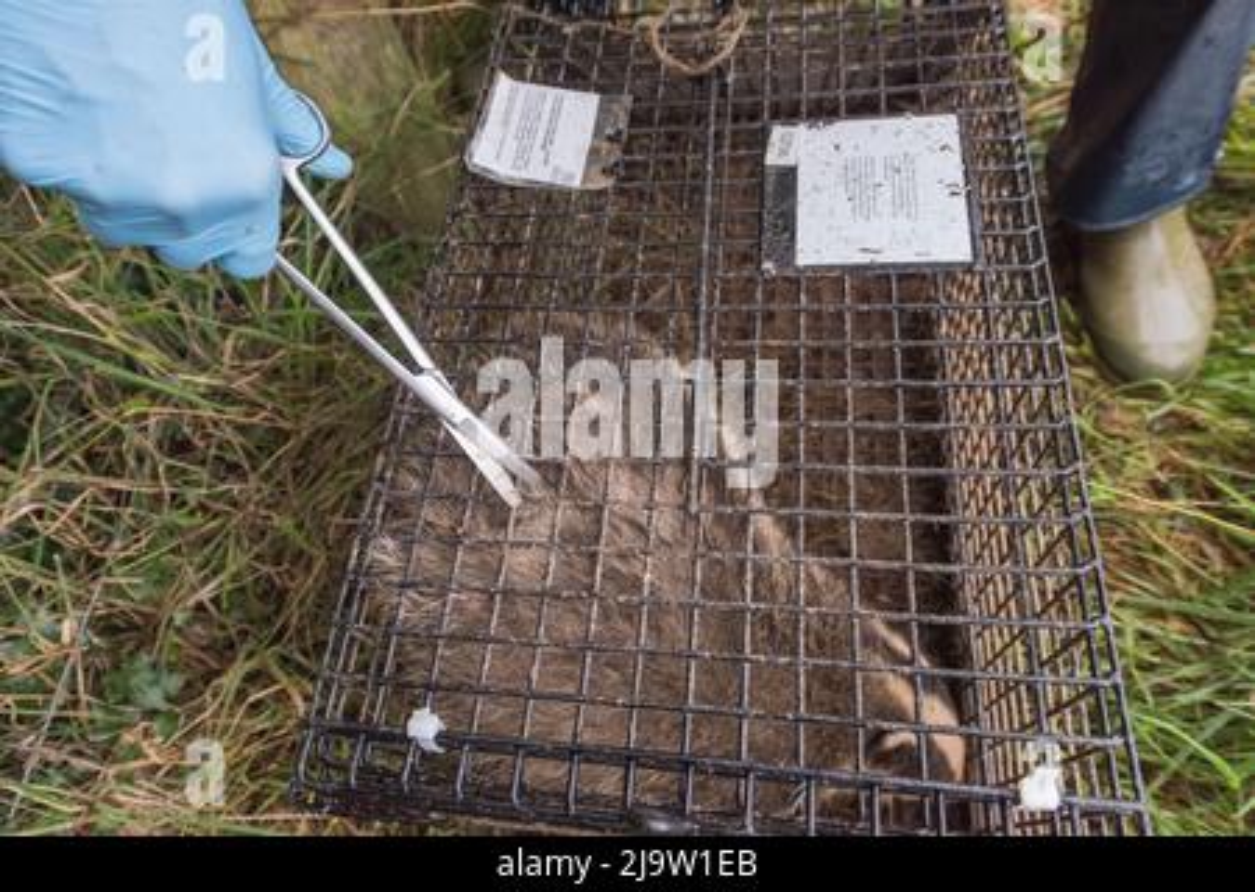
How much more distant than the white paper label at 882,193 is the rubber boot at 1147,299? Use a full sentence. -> The rubber boot at 1147,299 sits deeper in the scene than the white paper label at 882,193, by 197 mm.
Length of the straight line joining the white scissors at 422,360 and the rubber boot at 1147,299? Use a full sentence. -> Measured point to point, the white scissors at 422,360 and the rubber boot at 1147,299 are 542 mm apart.
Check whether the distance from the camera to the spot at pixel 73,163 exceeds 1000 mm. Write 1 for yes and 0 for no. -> 0
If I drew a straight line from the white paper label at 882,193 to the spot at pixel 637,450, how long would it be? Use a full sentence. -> The actual distance between the white paper label at 882,193 and the spot at pixel 637,450 is close to 207 mm.
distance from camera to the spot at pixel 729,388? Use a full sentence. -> From the viewpoint of this photo, the spot at pixel 729,388 is 879 mm away.
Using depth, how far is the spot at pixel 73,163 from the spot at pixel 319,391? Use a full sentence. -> distance from the spot at pixel 73,163 to the spot at pixel 319,391 is roughly 359 mm
